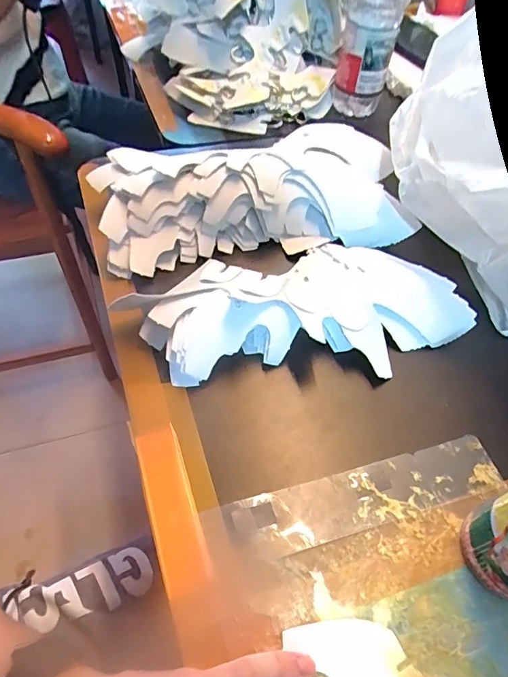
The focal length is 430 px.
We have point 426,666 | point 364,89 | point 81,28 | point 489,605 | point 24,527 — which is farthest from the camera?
point 81,28

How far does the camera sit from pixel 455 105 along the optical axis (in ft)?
1.197

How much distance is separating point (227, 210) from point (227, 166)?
3.8 centimetres

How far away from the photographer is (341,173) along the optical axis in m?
0.467

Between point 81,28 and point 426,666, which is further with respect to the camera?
point 81,28

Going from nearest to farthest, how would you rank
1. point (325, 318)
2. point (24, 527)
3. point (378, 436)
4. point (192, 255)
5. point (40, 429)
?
point (378, 436)
point (325, 318)
point (192, 255)
point (24, 527)
point (40, 429)

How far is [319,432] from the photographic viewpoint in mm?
309

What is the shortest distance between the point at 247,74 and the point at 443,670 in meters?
0.653

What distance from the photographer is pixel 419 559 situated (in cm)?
24.8

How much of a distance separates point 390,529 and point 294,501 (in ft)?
0.215

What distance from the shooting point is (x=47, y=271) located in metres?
1.437

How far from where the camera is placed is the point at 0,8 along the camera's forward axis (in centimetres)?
75.9

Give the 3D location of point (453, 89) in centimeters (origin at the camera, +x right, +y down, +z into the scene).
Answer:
(15.2, -18.2, 36.7)

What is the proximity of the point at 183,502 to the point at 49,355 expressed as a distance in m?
0.977

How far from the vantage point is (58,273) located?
4.740ft

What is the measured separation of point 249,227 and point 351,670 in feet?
1.225

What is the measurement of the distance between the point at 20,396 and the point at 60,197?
0.548 meters

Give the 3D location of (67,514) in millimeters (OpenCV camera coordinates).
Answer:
(-447, 429, 963)

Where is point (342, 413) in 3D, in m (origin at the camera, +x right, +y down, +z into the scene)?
(0.068, 0.061, 0.324)

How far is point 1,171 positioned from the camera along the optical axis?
0.886 m

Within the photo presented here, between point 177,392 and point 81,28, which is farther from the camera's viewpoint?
point 81,28

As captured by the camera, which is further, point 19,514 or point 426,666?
point 19,514

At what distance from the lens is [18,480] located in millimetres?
1021
